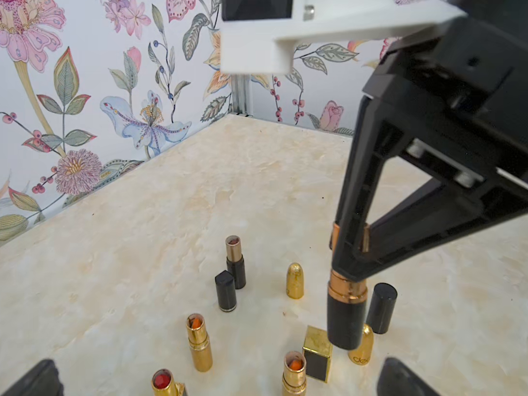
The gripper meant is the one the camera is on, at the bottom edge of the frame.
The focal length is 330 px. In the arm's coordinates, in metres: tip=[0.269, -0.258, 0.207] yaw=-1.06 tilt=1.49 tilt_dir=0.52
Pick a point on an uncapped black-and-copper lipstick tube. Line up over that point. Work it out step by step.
Uncapped black-and-copper lipstick tube: pixel (346, 318)
Going straight down, the gripper lands: below the picture
Offset right in the picture ~ 0.058 m
Offset up in the picture ~ 0.052 m
Picture right, in the arm's axes = (cos(yaw), sin(yaw)) = (cos(-1.06), sin(-1.06)) = (0.489, -0.872)
Picture up, in the arm's axes = (-sin(yaw), cos(yaw)) = (0.872, 0.489)
Move = offset right * picture right + offset up * picture up = 0.058 * (0.489, -0.872) + 0.052 * (0.872, 0.489) = (0.074, -0.025) m
New position = tip + move = (0.269, -0.258) + (0.074, -0.025) = (0.343, -0.283) m
Distance to move = sqrt(0.074**2 + (-0.025)**2) = 0.078 m
Lined up to begin with (within 0.02 m)? 0.078 >= 0.02, so no
